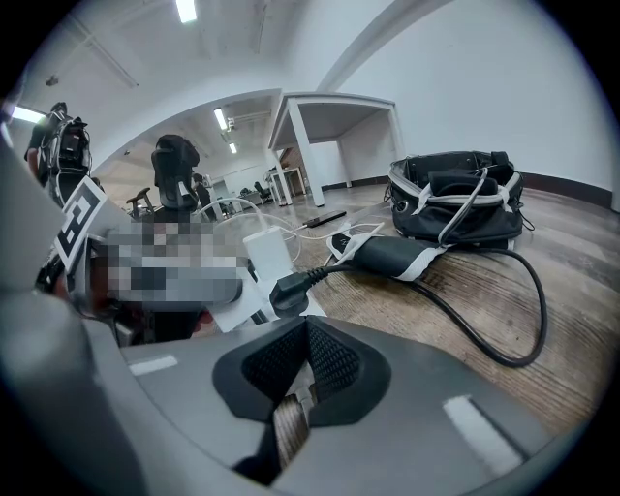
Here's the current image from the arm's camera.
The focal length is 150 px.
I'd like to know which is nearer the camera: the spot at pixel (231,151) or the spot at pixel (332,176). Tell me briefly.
The closer one is the spot at pixel (332,176).
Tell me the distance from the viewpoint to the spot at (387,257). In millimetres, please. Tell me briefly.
The spot at (387,257) sits about 135 millimeters away.
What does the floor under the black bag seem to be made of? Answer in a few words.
Wood or wood-look planks
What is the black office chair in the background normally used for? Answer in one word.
Sitting
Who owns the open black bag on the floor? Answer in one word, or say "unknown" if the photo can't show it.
Unknown
